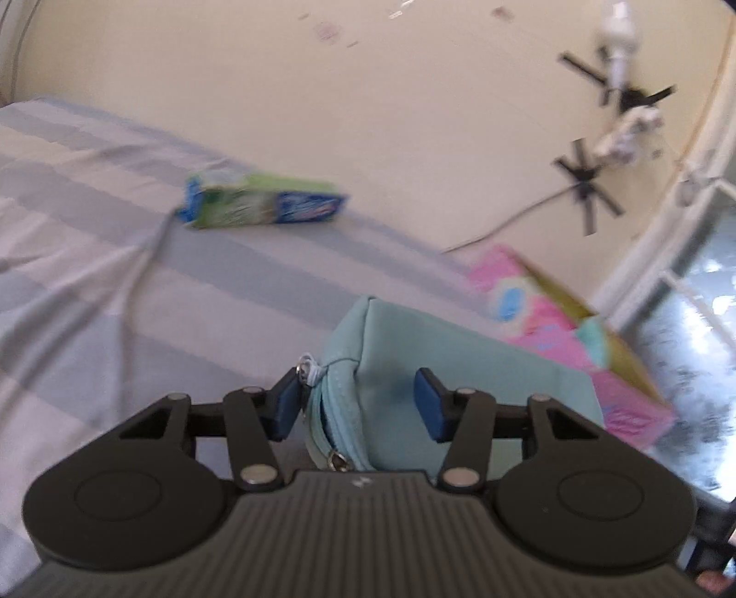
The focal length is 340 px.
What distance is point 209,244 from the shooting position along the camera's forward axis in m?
0.242

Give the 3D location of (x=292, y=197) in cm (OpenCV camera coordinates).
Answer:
(-6.5, -9.6, 30.4)

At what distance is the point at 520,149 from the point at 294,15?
0.376 metres

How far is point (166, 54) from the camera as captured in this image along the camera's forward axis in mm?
307

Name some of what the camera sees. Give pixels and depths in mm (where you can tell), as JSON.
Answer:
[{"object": "pink open-topped box", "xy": [575, 341], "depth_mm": 281}, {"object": "striped bed sheet", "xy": [92, 276], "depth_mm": 152}, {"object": "light teal zip pouch", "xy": [460, 368]}]

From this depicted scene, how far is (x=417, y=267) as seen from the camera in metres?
0.433

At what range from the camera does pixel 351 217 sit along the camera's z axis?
1.524ft

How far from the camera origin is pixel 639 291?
0.580m

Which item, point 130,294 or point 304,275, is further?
point 304,275

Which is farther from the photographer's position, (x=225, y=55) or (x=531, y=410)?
(x=225, y=55)

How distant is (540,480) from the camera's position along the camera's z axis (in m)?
0.055

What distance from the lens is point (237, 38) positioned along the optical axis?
0.317 metres

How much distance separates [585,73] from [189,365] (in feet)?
2.055

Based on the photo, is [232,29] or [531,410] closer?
[531,410]

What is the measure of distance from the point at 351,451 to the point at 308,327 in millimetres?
122

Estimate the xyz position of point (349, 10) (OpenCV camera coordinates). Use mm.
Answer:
(-16, -361, 312)

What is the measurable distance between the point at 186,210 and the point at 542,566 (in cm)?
28.9

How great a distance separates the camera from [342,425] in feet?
0.409
